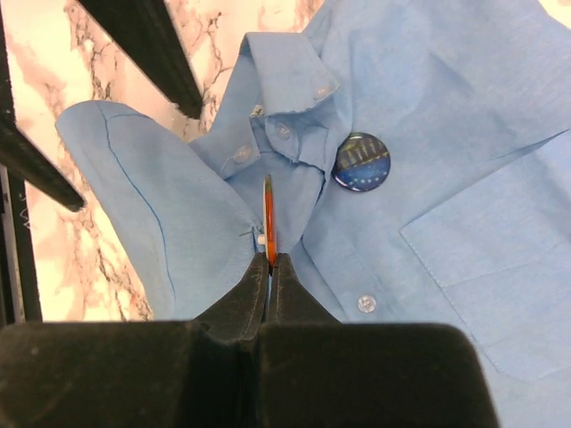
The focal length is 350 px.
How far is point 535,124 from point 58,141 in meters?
0.38

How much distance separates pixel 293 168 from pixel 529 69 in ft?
0.52

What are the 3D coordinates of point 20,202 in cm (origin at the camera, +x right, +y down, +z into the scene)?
(-25.0, -1.2, 32.4)

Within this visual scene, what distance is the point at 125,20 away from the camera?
10.8 centimetres

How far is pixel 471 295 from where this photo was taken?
8.57 inches

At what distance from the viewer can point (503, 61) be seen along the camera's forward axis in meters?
0.22

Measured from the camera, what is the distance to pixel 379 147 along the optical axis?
24.4cm

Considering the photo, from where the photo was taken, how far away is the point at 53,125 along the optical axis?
1.067 ft

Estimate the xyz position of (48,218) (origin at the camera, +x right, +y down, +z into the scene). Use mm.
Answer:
(-217, 2, 315)

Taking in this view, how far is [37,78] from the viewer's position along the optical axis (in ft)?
1.10

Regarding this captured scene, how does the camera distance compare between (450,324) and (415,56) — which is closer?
(450,324)

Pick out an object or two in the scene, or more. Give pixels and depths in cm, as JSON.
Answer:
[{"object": "small round dark blue pin", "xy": [361, 162], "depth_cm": 24.0}]

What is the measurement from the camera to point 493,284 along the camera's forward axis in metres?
0.22

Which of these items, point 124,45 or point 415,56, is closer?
point 124,45

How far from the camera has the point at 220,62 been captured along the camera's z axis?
29.9 centimetres

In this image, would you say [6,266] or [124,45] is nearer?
[124,45]

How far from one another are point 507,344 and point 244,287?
0.20 metres

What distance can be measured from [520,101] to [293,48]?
0.15 metres
